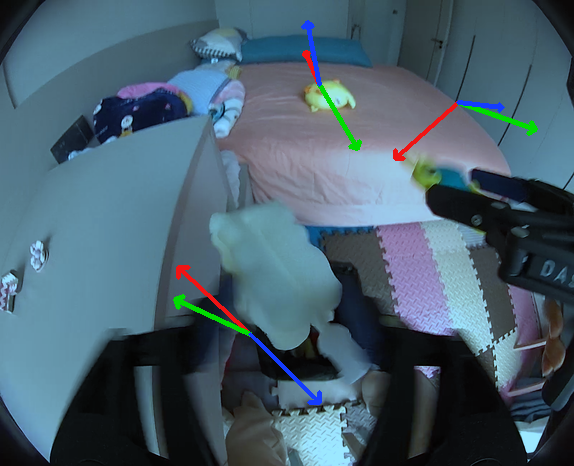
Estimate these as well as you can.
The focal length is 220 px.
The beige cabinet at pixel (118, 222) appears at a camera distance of 0.183 meters.
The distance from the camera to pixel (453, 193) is 0.092 meters.
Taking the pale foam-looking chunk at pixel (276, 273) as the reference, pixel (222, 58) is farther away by 1.145 meters.
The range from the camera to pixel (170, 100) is 0.440 meters.
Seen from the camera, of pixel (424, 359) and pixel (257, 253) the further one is pixel (257, 253).
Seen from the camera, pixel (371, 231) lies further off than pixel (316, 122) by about 0.270 meters.
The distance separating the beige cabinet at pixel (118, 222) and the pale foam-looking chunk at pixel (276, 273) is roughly 0.190 meters.
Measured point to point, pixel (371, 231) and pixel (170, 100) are 1.003 meters apart.
